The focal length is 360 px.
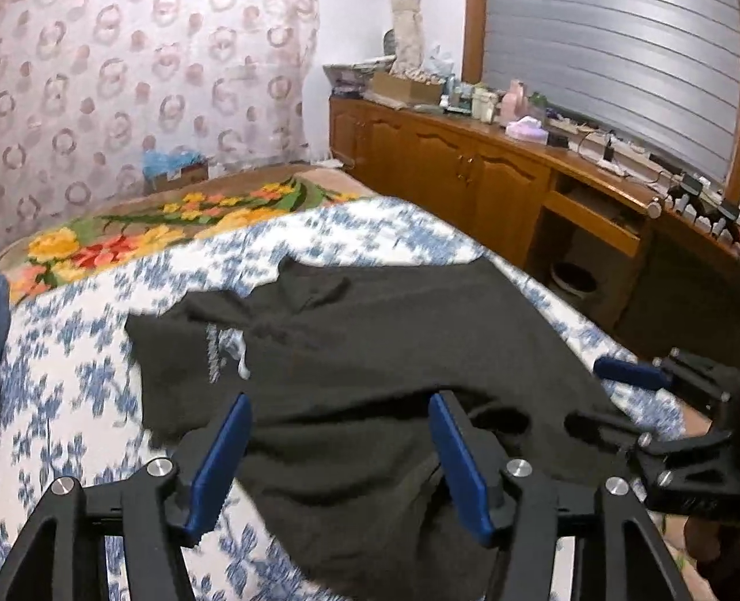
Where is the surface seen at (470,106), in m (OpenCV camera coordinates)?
(0.521, -0.973, 1.556)

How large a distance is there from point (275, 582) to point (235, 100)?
2.082 m

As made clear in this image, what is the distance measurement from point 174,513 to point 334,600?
117 mm

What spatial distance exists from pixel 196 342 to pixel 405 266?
20.5 cm

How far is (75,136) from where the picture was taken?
1.205 metres

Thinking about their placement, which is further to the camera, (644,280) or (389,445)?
(644,280)

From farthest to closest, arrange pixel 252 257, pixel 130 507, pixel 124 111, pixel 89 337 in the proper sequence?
1. pixel 124 111
2. pixel 252 257
3. pixel 89 337
4. pixel 130 507

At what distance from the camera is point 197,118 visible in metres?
1.584

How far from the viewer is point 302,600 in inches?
4.72

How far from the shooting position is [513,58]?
138.8 centimetres

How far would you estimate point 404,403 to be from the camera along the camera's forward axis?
20.3 cm

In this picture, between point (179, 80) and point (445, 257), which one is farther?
point (179, 80)

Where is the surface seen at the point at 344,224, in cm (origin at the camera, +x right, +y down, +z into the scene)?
(-3.0, -8.9, 41.1)

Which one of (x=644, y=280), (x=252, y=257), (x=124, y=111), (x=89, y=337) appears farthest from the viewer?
(x=124, y=111)

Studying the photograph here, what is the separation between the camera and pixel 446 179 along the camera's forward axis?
1.500m

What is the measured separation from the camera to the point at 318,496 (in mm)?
158

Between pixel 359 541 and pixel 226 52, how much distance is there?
210.5cm

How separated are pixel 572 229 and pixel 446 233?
121.9cm

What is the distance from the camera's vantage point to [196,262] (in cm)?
32.5

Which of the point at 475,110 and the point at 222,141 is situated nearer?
the point at 475,110

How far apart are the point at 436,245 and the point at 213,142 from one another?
181.1 centimetres

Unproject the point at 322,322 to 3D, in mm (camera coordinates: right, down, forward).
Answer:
(-35, 16, 258)

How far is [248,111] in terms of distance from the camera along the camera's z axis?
1720mm
